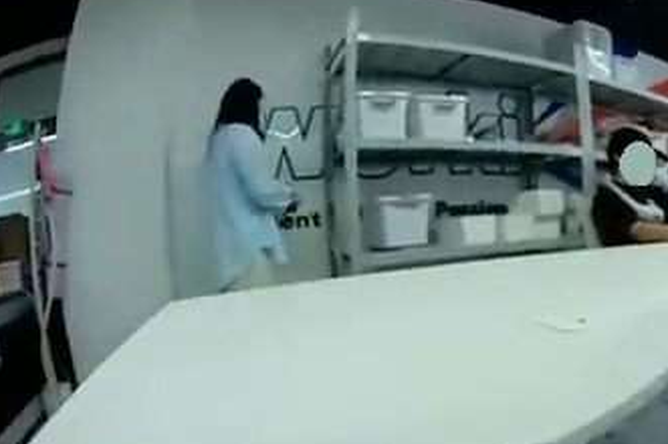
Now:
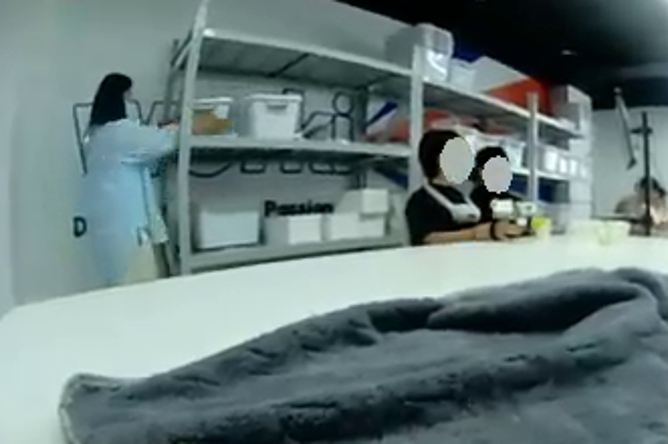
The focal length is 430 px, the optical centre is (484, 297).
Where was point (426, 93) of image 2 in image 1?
[593, 92]
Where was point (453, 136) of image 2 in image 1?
[637, 135]
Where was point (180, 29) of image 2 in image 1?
[329, 35]
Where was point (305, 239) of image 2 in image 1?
[480, 240]
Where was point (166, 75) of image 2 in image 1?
[322, 80]
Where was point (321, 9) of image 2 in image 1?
[472, 11]
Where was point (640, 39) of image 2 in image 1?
out of view
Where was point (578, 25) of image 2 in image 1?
out of view
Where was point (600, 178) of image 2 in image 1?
out of view
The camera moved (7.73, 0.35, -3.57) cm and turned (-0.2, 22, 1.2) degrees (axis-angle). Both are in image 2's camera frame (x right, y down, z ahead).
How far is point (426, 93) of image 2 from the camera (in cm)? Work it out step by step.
Same point in image 1: (593, 92)
Lens distortion: too large to triangulate
Depth ~ 302.8 cm
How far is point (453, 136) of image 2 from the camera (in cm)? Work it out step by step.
Same point in image 1: (637, 135)
Lens distortion: too large to triangulate
Depth ~ 186.1 cm
